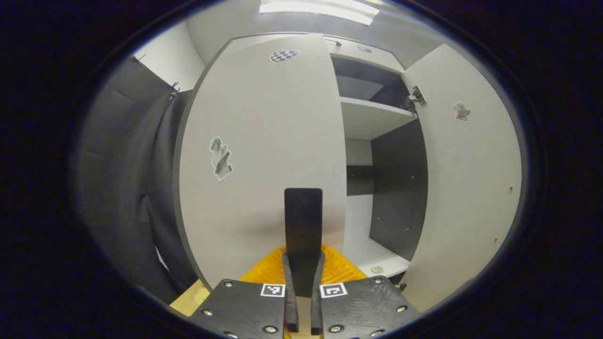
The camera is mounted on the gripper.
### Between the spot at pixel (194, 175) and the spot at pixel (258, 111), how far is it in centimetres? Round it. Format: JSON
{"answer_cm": 12}

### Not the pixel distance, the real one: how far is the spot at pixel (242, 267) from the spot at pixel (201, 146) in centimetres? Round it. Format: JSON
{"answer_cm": 18}

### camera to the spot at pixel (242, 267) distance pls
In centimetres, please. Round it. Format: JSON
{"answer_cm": 15}

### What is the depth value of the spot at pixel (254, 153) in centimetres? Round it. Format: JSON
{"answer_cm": 15}

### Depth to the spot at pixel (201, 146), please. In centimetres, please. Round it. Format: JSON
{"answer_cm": 15}

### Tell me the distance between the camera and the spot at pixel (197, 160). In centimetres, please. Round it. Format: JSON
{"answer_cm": 15}

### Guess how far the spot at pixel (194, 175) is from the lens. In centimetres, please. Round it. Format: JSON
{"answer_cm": 15}

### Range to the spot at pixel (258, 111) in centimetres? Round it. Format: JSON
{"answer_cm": 15}

